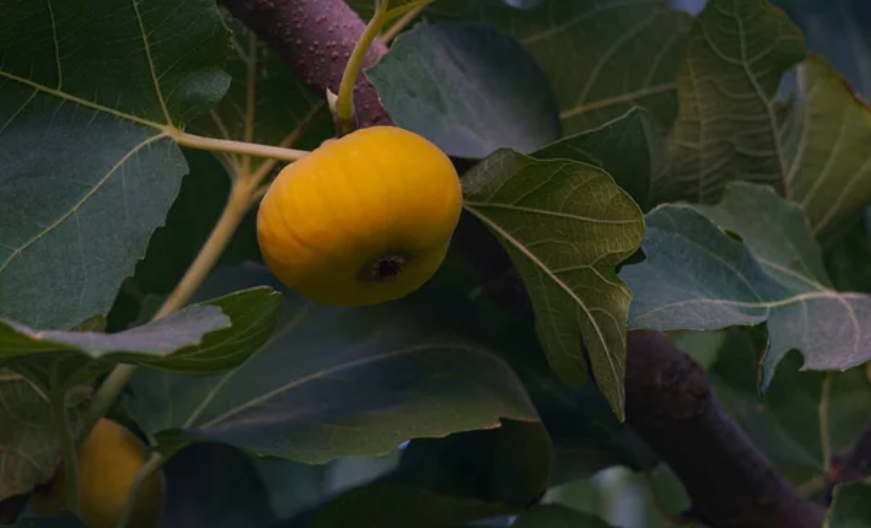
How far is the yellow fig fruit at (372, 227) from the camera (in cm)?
54.5
